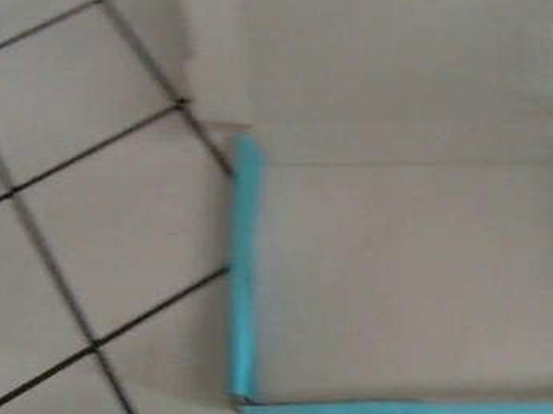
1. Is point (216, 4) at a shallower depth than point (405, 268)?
yes
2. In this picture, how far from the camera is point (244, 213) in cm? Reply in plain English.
The distance from the camera to point (244, 213) is 30.7 centimeters.
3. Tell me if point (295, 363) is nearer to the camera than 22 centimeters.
no
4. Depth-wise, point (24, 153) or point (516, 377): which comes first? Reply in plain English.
Between point (24, 153) and point (516, 377), the one more in the foreground is point (516, 377).
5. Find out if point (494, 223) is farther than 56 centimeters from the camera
no
